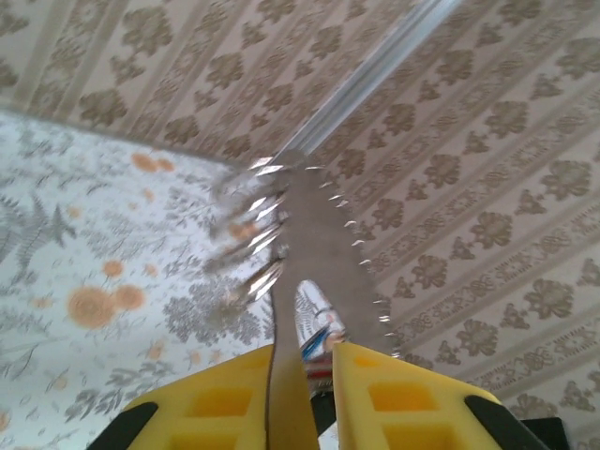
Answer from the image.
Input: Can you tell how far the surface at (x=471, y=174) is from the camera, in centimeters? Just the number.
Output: 66.4
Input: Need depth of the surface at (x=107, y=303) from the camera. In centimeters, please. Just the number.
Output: 37.7
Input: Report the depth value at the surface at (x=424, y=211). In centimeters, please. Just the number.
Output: 71.0
